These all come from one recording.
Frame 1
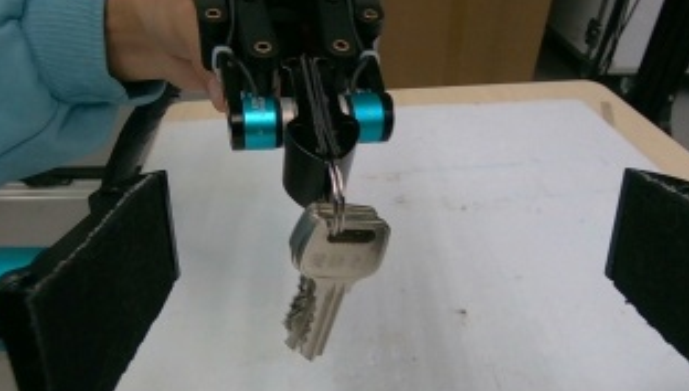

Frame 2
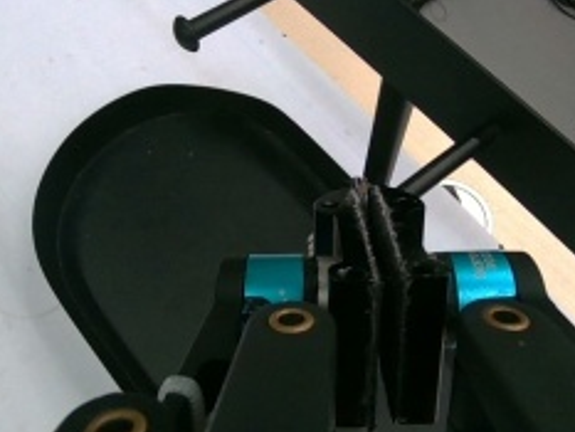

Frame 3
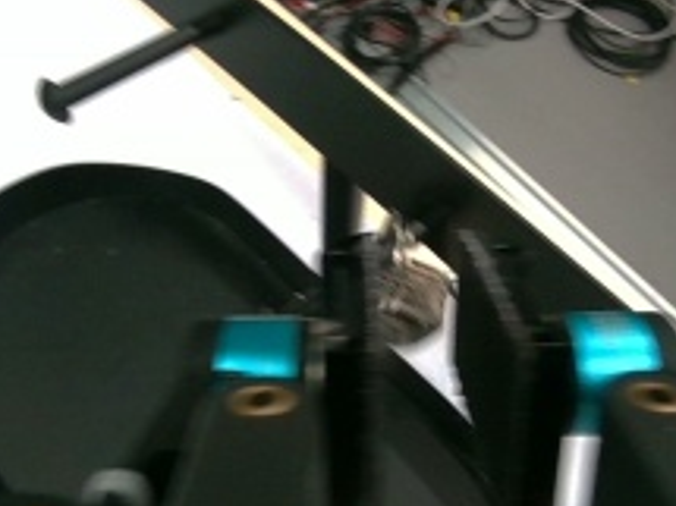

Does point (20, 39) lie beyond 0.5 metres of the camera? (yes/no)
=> no
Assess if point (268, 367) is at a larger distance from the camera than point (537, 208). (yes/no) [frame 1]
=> no
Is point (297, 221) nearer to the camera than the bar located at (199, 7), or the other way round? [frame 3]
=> the bar located at (199, 7)
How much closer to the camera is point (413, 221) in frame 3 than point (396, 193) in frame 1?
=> 0.313 metres
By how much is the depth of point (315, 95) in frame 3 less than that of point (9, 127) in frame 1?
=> 0.127 metres
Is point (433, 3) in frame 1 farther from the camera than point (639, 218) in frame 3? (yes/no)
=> yes
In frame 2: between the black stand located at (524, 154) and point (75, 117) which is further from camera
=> point (75, 117)
